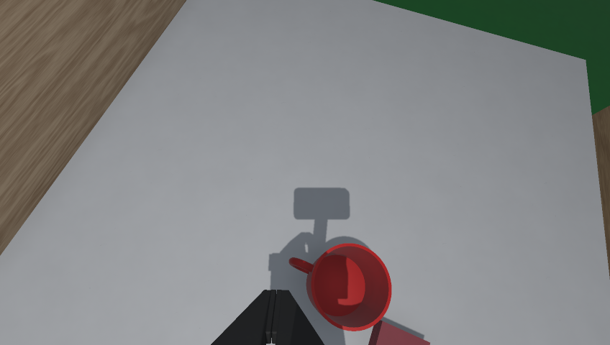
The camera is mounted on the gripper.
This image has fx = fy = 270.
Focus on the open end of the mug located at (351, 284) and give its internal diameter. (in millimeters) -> 90 mm
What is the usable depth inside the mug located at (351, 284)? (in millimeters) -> 101 mm
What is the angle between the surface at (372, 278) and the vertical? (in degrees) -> 1 degree
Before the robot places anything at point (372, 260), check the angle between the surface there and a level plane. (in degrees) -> 89 degrees
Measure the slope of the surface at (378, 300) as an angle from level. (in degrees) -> 90 degrees
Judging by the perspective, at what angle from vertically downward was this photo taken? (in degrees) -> 22 degrees
